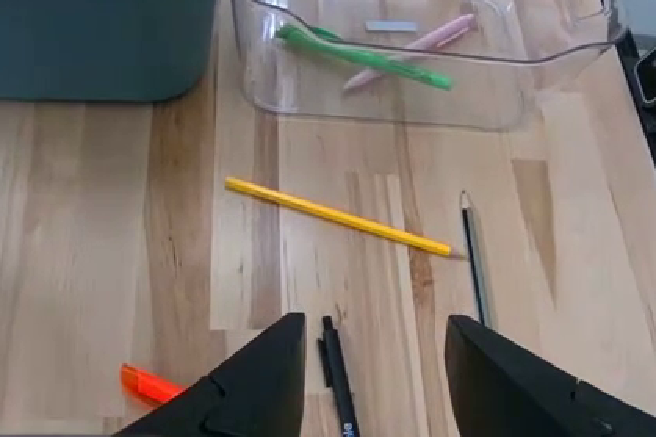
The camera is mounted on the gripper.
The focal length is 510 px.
Using pixel coordinates with the origin at the top-left corner, does the black pen at (x=332, y=362) have a larger x value than the red-orange pen at (x=141, y=381)? yes
If a scanner bar swept this photo starting at its right side, which would it pass over later, the red-orange pen at (x=141, y=381) or the black pen at (x=332, y=362)? the red-orange pen
